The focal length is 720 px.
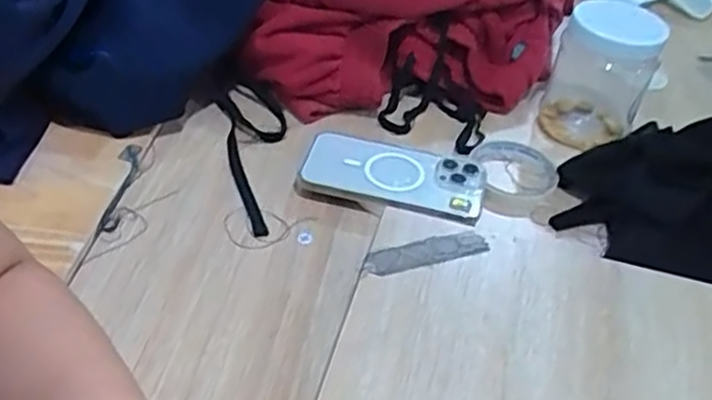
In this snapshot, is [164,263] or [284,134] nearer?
[164,263]

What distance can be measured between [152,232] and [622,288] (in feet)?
1.23

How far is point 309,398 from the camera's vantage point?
1.588ft

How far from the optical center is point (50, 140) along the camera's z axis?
65.6cm

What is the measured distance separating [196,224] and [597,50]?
398 millimetres

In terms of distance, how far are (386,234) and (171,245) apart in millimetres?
177

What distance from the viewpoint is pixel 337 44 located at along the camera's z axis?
2.367 feet

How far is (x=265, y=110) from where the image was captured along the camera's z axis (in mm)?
729

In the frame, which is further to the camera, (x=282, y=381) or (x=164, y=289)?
(x=164, y=289)

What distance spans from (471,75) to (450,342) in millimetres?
369

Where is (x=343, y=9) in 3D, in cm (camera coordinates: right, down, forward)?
(-1.2, -18.7, 72.6)

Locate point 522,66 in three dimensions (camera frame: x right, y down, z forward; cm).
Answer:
(17.7, -14.2, 77.5)

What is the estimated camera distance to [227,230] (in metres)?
0.59

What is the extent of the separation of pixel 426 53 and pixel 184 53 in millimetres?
245

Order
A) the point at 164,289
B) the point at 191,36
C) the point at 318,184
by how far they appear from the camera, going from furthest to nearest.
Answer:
the point at 191,36 → the point at 318,184 → the point at 164,289

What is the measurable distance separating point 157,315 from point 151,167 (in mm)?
158

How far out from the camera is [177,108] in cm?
68.4

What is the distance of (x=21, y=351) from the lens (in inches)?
11.82

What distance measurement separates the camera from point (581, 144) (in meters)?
0.74

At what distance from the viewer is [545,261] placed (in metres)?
0.54

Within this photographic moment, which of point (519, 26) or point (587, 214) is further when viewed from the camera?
point (519, 26)

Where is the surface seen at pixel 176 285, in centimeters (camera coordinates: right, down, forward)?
(-14.0, 6.7, 55.6)

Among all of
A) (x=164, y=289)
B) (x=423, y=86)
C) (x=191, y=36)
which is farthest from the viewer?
(x=423, y=86)
